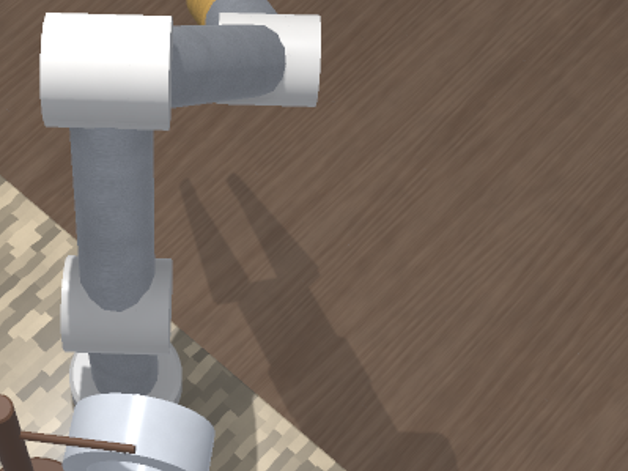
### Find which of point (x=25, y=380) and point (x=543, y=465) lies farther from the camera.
Point (x=543, y=465)

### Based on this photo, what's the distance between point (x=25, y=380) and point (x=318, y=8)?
Around 1.4 metres

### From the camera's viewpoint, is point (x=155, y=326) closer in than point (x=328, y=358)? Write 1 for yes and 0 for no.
1

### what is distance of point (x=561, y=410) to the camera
Around 2.1 metres

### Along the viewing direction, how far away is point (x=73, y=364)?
Around 1.2 metres

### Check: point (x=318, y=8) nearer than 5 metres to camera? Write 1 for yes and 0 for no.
1

